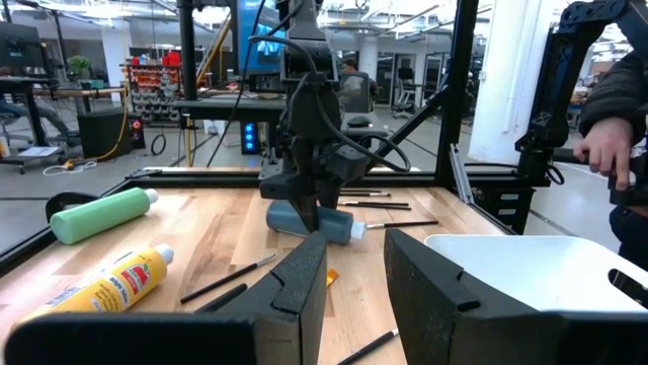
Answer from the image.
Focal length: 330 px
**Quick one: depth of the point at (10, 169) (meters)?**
About 3.452 m.

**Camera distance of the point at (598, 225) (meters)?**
It's about 2.434 m away.

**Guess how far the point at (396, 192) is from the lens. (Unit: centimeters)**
Maybe 73.9 cm.

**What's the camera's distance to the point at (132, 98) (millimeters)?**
Maybe 4310 mm.

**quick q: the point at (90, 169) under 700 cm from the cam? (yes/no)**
Yes.

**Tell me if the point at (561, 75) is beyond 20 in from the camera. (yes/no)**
Yes.

